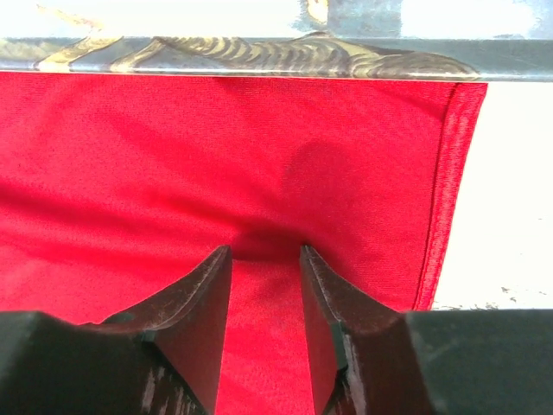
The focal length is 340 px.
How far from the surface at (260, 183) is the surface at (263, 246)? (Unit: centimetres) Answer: 3.0 cm.
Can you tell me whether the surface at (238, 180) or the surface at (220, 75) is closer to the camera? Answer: The surface at (220, 75).
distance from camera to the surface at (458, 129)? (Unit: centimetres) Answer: 12.0 cm.
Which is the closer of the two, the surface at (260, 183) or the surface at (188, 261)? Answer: The surface at (260, 183).
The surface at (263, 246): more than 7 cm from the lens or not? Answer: Yes.
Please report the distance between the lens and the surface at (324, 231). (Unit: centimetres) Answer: 14.4 cm.
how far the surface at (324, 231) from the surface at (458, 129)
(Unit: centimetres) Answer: 6.3 cm.
